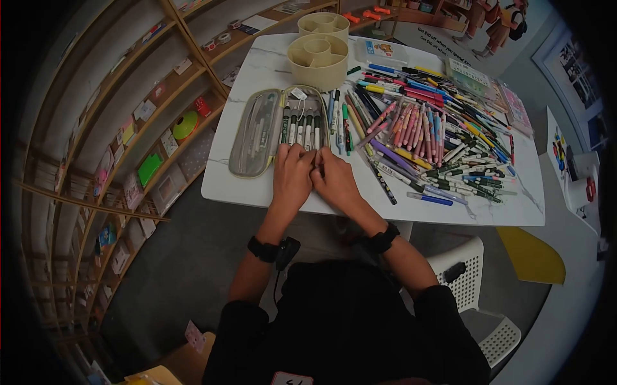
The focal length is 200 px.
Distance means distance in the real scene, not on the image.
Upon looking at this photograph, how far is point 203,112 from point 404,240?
1.021m

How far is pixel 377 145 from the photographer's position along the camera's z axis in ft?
1.323

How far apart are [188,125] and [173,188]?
483 mm

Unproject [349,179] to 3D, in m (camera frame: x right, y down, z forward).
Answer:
(0.065, -0.022, 0.348)

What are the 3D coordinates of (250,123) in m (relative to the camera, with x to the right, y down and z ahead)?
(-0.144, -0.158, 0.421)

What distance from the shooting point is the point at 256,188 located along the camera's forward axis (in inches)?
16.11

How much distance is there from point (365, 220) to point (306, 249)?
9.26 inches

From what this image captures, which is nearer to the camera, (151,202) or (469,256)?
(469,256)

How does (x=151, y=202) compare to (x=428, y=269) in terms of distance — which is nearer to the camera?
(x=428, y=269)

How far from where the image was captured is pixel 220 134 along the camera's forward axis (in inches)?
17.46

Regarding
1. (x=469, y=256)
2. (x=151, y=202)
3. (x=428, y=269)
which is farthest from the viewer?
(x=151, y=202)

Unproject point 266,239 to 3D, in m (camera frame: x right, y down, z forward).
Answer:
(-0.083, 0.084, 0.338)

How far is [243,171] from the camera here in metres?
0.410

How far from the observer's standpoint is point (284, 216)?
13.37 inches

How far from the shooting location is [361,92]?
0.438 m

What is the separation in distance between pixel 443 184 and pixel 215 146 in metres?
0.554

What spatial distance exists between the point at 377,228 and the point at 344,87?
36.1 centimetres

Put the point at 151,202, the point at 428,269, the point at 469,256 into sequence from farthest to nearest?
the point at 151,202 → the point at 469,256 → the point at 428,269

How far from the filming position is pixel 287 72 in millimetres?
489

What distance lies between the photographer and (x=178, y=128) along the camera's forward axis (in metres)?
0.846

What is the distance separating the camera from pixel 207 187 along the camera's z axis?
16.50 inches

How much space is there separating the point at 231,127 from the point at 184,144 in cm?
61.5
